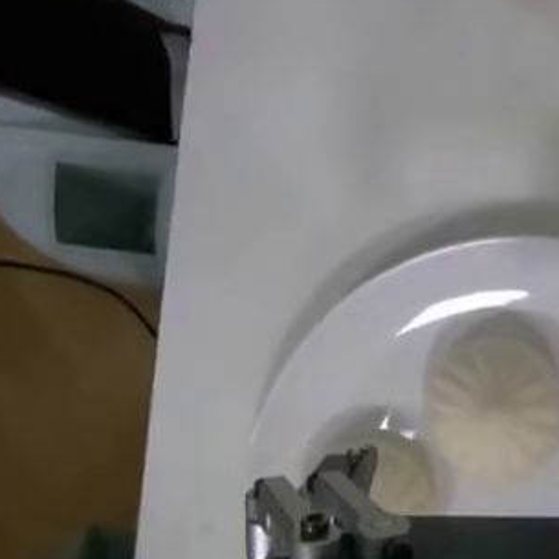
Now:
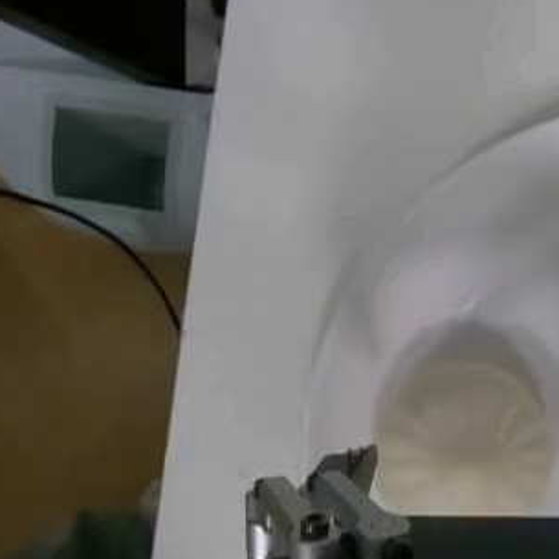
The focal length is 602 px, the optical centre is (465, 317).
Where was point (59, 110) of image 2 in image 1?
[60, 166]
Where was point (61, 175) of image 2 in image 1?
[63, 221]
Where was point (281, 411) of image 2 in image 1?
[230, 473]
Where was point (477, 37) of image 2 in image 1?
[377, 172]
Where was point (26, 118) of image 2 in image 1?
[30, 172]
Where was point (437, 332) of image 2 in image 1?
[347, 412]
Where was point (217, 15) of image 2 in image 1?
hidden
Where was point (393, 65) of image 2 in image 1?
[311, 195]
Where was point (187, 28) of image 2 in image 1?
[172, 88]
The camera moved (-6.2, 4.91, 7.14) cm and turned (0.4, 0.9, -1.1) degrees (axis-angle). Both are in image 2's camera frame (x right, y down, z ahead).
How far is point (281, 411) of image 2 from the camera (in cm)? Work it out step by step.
Match in image 1: (230, 473)
Lens distortion: small
Corrected for the turn = (230, 473) rotated by (-0.4, -0.9, 1.1) degrees = (216, 474)
Disparity in x = 216 - 281 = -65 px
Pixels from centre = 216 - 465 = -249 px
Depth = (focal length · move right - pixels from centre · move ahead) / disparity = (602 · (-6.2) - (-249) · 7.14) / (-65) = (-3732.4 - (-1777.86)) / (-65) = -1954.54 / (-65) = 30.1 cm
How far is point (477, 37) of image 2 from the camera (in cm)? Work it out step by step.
Match in image 1: (377, 172)
Lens distortion: small
Corrected for the turn = (377, 172) rotated by (-0.4, -0.9, 1.1) degrees = (370, 174)
Disparity in y = 174 - 37 = 137 px
Pixels from centre = 174 - 317 = -143 px
Depth = (focal length · move down - pixels from centre · move ahead) / disparity = (602 · 4.91 - (-143) · 7.14) / 137 = (2955.82 - (-1021.02)) / 137 = 3976.84 / 137 = 29.0 cm
